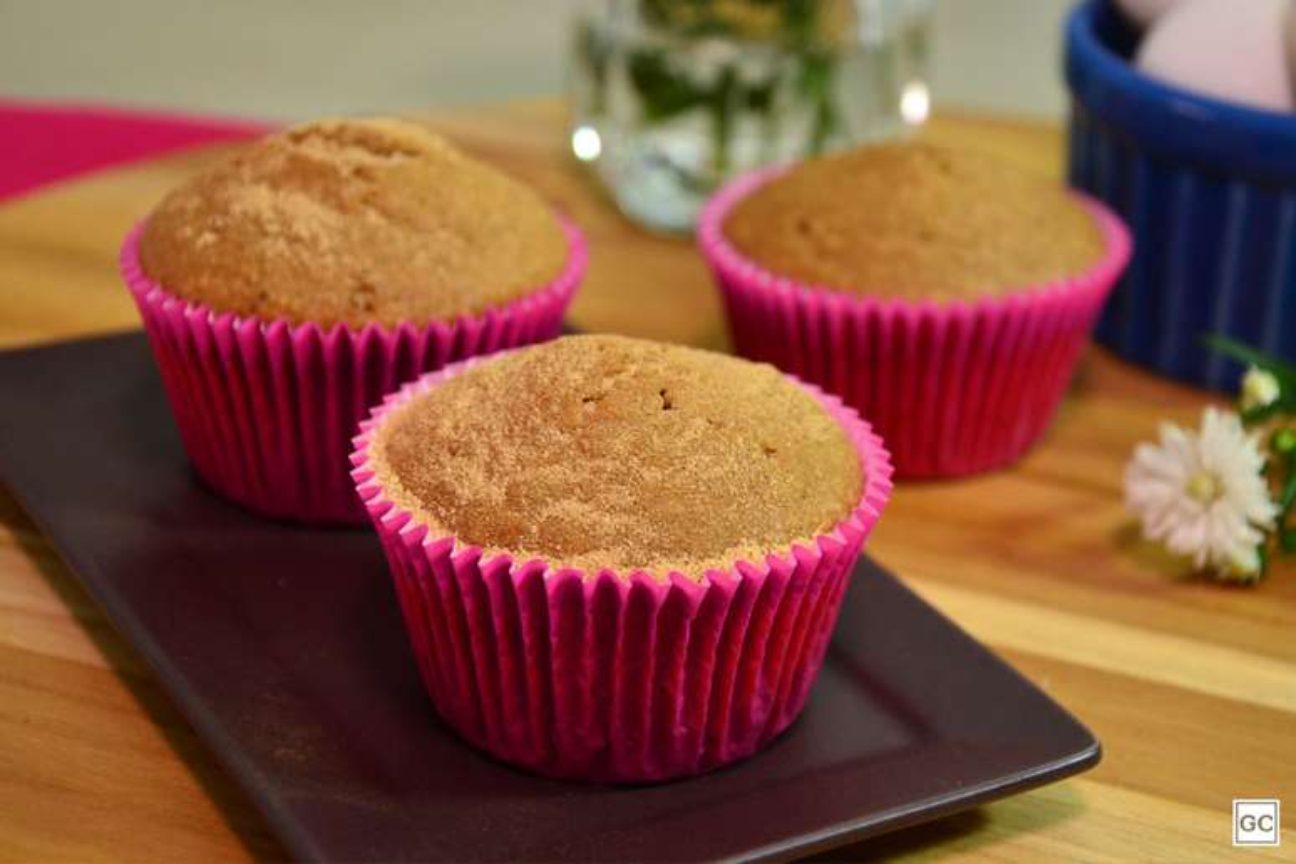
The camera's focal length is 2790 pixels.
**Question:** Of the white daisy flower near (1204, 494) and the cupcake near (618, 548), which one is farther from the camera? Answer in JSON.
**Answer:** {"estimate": "white daisy flower"}

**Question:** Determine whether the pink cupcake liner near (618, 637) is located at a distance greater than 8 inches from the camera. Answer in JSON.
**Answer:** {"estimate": true}

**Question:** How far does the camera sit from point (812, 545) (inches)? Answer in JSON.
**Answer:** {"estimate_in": 14.1}

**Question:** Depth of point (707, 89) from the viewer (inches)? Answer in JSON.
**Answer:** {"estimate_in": 20.9}

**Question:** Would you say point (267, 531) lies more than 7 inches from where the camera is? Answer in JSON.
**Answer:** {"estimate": true}

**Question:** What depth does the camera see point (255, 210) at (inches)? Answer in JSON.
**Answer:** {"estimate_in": 16.5}

